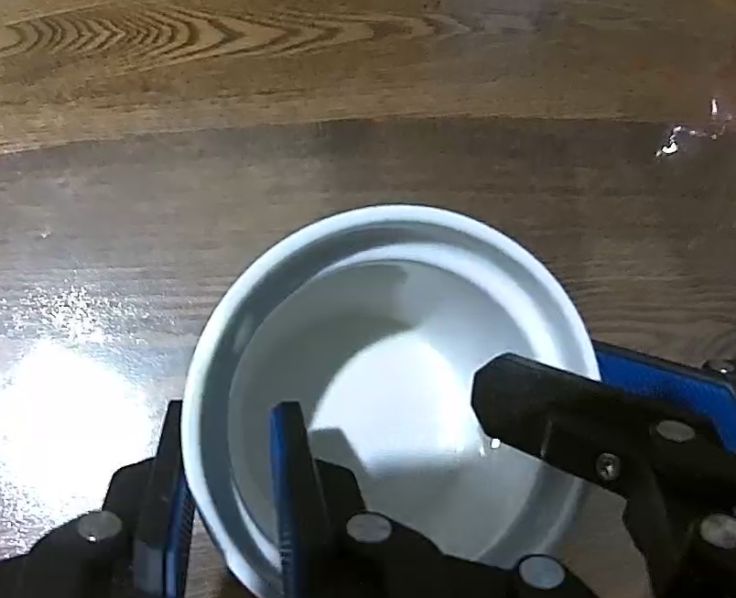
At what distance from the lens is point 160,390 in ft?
0.558

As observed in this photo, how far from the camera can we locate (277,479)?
96 mm

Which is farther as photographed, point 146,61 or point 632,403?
point 146,61

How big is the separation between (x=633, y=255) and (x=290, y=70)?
0.164 metres

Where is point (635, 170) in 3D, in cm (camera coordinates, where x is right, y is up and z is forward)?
(12.7, 5.6, 23.5)

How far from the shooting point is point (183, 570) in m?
0.079

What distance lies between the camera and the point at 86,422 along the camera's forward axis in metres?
0.162

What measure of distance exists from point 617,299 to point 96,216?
0.666 ft

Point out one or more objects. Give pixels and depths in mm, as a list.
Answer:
- white bowl (385, 385): 144 mm

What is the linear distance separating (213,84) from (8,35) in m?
0.113

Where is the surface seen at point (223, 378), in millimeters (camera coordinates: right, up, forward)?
(-27, -15, 103)

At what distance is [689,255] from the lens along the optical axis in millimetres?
226

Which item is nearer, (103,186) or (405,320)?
(405,320)

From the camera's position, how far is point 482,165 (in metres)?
0.220

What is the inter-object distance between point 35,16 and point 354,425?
24.0cm

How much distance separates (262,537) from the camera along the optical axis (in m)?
0.102

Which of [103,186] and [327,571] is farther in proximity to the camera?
[103,186]

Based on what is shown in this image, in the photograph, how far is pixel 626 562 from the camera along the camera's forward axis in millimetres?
178
